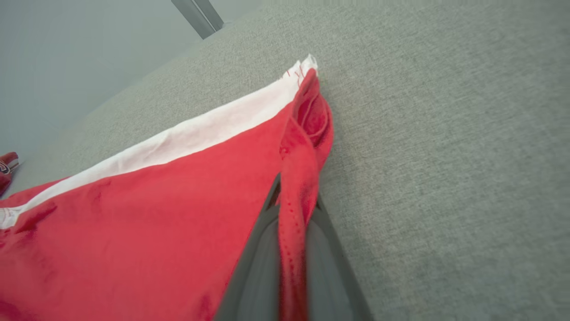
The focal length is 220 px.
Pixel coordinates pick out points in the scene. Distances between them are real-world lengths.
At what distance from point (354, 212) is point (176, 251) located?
0.367 ft

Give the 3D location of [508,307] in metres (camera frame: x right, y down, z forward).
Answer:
(0.086, 0.056, 0.078)

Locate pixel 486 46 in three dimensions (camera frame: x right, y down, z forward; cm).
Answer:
(11.9, -6.7, 12.3)

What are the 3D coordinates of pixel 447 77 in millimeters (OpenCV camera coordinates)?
(95, -48, 124)

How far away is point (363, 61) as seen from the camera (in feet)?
0.50

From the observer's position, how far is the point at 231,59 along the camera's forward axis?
0.22 m

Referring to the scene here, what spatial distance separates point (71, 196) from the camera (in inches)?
7.70

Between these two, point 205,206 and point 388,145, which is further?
point 205,206

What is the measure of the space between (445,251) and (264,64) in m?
0.18

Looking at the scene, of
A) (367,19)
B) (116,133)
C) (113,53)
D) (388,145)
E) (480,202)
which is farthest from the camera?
(113,53)

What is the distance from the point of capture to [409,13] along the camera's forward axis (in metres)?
0.15

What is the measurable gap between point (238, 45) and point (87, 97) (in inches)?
22.17

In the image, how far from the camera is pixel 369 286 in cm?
9.8

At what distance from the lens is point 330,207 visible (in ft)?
0.38

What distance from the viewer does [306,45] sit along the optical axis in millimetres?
182

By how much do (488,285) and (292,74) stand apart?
0.16 meters

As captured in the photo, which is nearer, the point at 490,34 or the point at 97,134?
the point at 490,34

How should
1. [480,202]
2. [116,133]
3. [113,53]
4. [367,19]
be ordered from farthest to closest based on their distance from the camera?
[113,53]
[116,133]
[367,19]
[480,202]

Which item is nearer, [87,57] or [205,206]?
[205,206]

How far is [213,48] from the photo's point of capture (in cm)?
24.9

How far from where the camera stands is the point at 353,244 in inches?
4.21

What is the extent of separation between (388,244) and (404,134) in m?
0.06

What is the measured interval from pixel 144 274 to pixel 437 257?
0.545 ft
